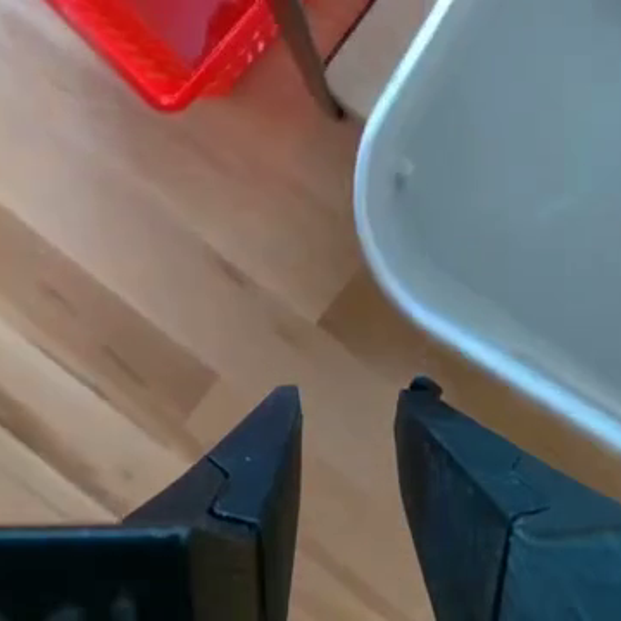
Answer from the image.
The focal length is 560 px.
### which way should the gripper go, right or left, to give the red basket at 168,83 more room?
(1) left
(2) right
(2) right

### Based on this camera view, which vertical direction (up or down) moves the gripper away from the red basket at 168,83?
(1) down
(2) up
(1) down

